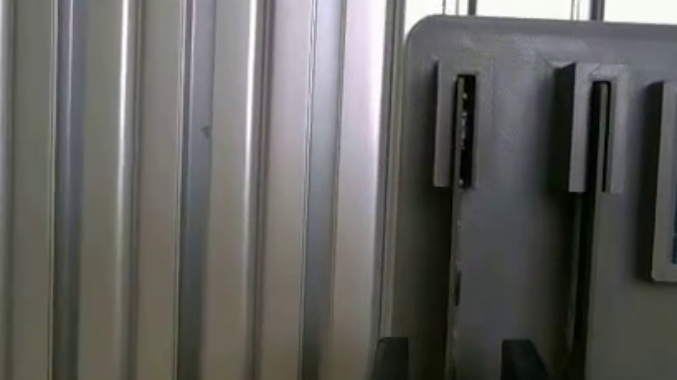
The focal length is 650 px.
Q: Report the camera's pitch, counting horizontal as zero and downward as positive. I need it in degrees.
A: about 83°
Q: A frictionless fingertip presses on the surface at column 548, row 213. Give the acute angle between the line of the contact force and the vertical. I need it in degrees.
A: about 0°
